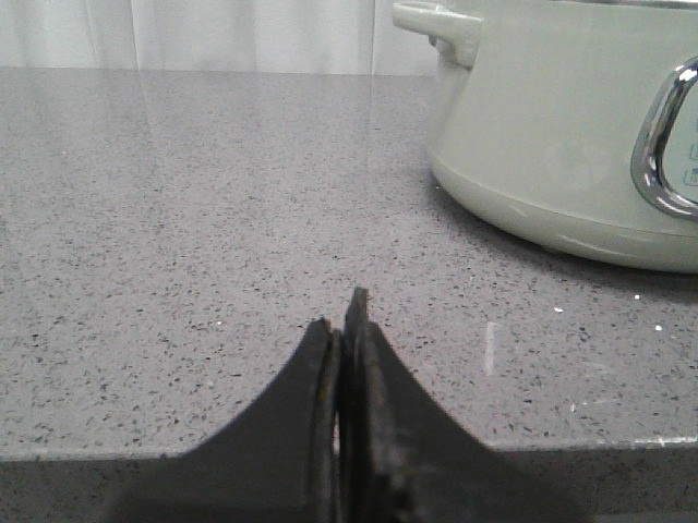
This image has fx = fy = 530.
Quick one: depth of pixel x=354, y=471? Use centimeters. I'd say 9.1 cm.
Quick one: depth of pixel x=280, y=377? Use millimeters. 94 mm, roughly.
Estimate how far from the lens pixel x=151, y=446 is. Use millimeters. I'd estimate 182 mm.
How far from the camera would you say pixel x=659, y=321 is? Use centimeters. Approximately 25.0 cm.
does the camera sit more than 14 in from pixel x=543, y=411 no
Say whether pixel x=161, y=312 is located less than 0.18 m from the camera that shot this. no
